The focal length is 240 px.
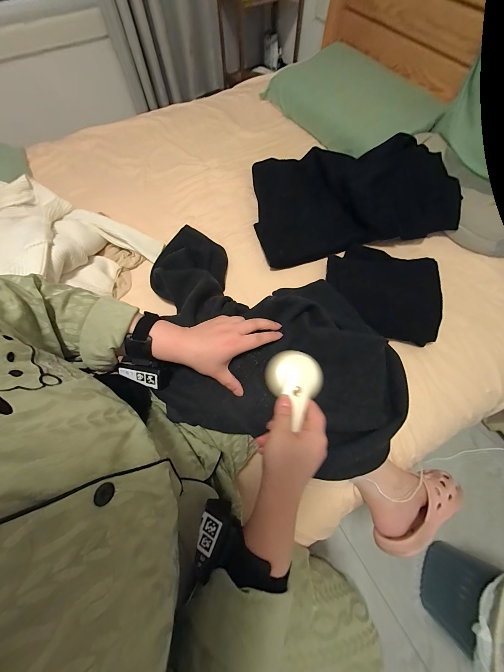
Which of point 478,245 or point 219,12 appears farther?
point 219,12

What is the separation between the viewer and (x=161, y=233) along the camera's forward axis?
790mm

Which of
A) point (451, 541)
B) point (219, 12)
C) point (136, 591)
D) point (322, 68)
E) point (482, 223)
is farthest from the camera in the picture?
point (219, 12)

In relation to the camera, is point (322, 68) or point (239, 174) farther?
point (322, 68)

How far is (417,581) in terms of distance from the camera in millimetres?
747

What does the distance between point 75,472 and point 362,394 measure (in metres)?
0.38

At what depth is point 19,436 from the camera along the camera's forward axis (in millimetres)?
170

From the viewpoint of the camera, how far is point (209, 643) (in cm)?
21.3

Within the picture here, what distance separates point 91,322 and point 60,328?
1.44 inches

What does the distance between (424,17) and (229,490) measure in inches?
57.71

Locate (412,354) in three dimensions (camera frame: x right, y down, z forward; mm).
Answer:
(376, 42, 570)

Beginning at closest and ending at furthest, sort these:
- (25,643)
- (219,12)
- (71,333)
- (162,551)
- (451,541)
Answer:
(25,643)
(162,551)
(71,333)
(451,541)
(219,12)

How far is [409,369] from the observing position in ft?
1.81

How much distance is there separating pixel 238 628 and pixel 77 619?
0.14 metres

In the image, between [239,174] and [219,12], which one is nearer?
[239,174]

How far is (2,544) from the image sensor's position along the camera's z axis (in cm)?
14.7

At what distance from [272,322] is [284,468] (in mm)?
216

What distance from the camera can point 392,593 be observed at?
2.553 feet

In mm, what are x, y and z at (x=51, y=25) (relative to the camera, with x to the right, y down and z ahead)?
(-907, -1404, 1095)

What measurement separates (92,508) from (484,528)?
123.8cm

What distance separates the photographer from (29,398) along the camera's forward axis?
190 millimetres

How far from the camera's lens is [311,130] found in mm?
940

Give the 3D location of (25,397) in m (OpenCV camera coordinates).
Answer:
(-0.176, 0.047, 0.188)
